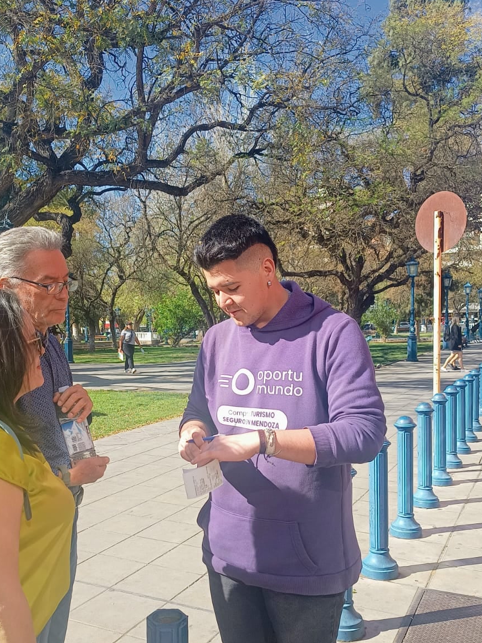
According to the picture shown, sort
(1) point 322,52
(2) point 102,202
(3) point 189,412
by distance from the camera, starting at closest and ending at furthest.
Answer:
1. (3) point 189,412
2. (1) point 322,52
3. (2) point 102,202

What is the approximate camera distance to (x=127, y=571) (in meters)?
4.31

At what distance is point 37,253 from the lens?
2434mm

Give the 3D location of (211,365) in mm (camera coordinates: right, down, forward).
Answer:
(-107, 160, 2289)

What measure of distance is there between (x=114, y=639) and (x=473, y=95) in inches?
725

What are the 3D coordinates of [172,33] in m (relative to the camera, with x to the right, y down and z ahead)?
(-1.35, -5.54, 12.44)

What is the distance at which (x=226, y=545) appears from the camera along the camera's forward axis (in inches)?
77.8

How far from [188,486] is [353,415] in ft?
1.73

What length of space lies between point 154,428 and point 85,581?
6.37 m

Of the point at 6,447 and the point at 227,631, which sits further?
the point at 227,631

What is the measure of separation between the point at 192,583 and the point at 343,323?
280cm

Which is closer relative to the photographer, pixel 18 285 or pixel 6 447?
pixel 6 447

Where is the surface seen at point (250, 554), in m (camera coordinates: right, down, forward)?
(0.03, 0.72, 1.91)

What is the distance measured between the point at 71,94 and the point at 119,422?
6.07 metres

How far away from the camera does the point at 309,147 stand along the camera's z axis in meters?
14.4

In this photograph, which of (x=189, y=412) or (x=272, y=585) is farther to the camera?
(x=189, y=412)

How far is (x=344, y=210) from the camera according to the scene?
1793 cm

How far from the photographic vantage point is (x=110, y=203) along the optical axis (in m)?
29.3

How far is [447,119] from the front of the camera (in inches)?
722

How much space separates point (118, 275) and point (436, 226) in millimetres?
32386

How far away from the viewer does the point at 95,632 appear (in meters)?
3.40

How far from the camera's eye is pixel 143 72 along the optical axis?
1322cm

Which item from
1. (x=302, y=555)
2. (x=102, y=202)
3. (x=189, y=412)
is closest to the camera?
(x=302, y=555)
